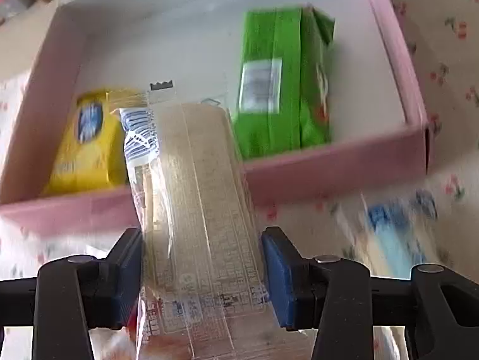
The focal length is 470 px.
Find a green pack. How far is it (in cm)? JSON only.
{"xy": [284, 86], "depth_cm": 23.3}
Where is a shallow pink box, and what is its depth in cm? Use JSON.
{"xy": [172, 23], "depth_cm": 37.2}
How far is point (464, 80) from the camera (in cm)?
23.9
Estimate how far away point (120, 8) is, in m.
0.385
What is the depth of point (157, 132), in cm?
15.1
